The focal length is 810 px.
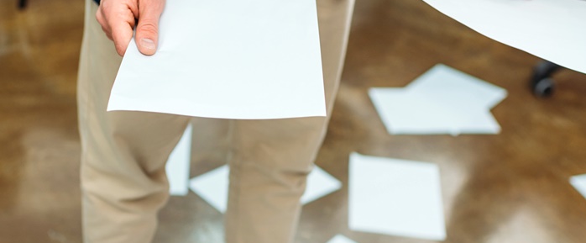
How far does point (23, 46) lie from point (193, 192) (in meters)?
0.87

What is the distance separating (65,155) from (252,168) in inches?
31.3

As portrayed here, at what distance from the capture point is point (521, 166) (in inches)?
82.0

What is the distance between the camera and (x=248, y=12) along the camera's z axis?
2.97 ft

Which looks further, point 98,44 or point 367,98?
point 367,98

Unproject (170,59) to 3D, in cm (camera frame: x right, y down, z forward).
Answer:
(-13, -6, 84)

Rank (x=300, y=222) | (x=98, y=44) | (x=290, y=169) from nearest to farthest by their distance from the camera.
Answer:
(x=98, y=44) < (x=290, y=169) < (x=300, y=222)

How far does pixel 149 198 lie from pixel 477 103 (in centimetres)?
136

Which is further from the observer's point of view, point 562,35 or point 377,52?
point 377,52

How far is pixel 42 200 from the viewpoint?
1760 mm

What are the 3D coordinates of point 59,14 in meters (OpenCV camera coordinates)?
(-0.75, -0.34, 2.55)

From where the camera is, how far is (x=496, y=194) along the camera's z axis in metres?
1.97

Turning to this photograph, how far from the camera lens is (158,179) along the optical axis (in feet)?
3.90

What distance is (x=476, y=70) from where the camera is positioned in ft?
8.23

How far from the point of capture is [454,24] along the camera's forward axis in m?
2.78

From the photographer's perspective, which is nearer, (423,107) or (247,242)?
(247,242)

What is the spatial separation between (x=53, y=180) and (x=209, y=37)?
3.55 ft

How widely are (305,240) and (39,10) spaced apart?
134 centimetres

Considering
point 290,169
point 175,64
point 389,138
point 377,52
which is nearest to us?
point 175,64

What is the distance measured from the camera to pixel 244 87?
0.84 m

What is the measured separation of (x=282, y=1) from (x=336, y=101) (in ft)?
4.43

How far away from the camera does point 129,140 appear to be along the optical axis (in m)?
1.08

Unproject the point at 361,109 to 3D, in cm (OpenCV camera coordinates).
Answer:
(19, -3, 224)
